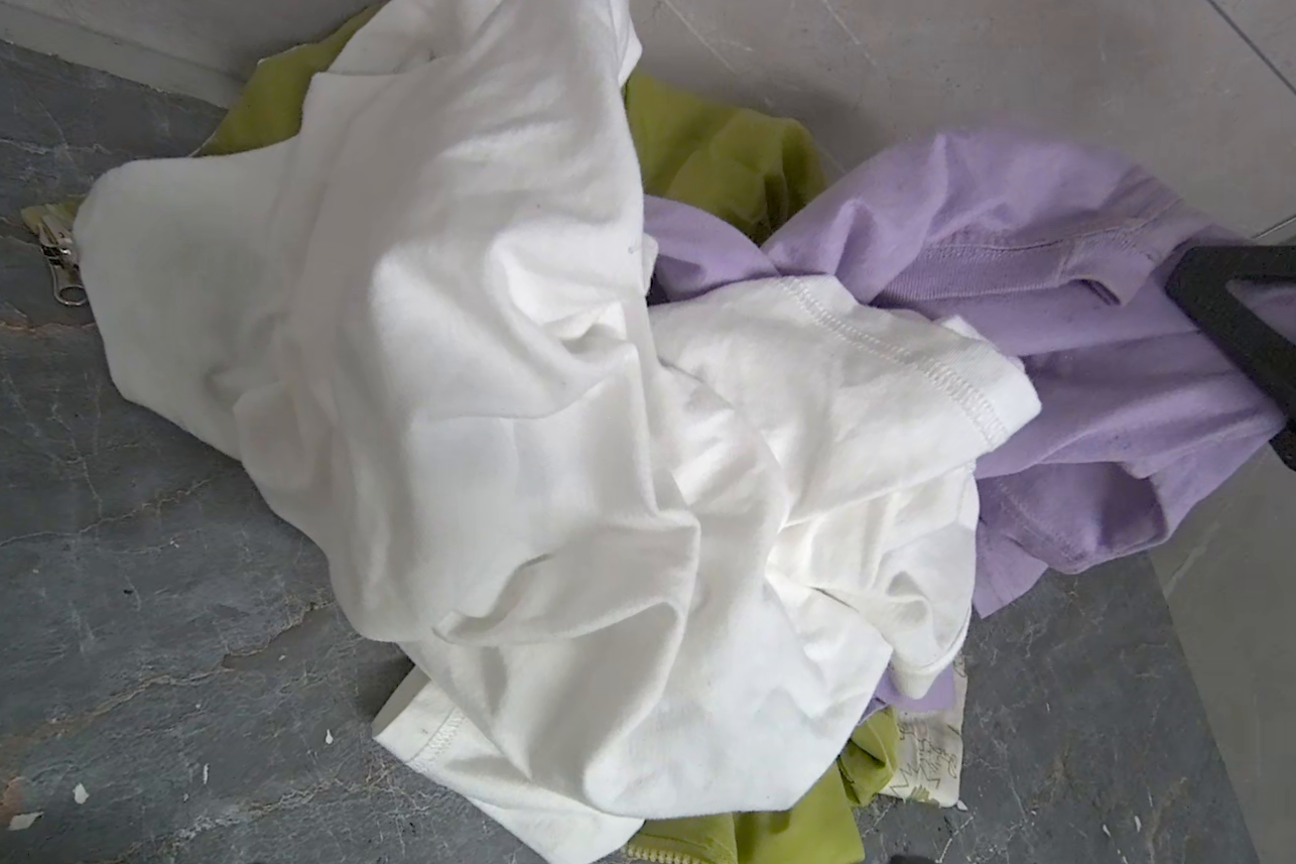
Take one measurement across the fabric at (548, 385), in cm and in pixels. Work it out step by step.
Physical span ≈ 27.1 cm
Edge pixels: (302, 113), (852, 723)
Apparent span = √((852 − 302)² + (723 − 113)²) = 821 px
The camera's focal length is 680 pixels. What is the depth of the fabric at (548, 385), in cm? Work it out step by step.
Depth = focal length × physical span ÷ apparent span = 680 × 27.1 ÷ 821 = 22.4 cm
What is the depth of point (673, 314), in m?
0.239
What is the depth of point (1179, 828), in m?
0.529
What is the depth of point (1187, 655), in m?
0.665
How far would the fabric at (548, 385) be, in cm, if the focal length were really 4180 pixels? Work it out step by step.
Depth = focal length × physical span ÷ apparent span = 4180 × 27.1 ÷ 821 = 138.0 cm
